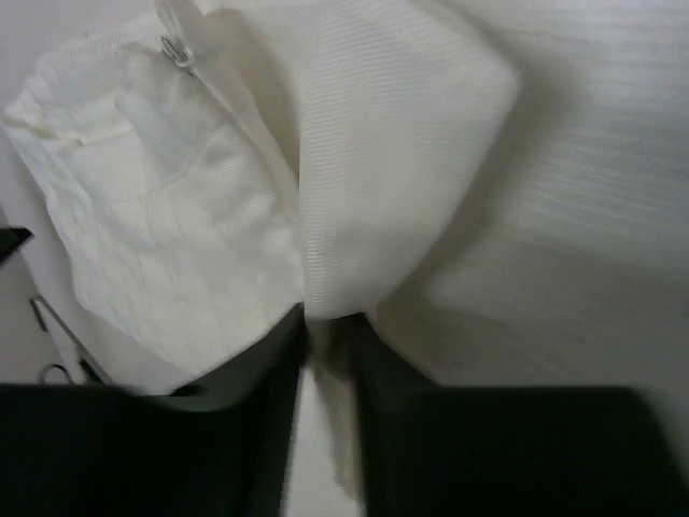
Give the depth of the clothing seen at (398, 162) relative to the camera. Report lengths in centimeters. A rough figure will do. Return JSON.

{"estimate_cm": 11}

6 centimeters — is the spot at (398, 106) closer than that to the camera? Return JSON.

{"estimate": false}

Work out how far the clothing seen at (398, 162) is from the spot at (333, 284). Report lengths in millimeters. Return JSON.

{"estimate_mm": 39}

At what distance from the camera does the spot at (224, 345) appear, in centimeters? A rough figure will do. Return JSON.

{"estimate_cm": 23}

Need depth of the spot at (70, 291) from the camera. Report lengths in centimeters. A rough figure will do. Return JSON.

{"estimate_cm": 58}

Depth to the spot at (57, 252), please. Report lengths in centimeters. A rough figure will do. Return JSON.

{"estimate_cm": 54}

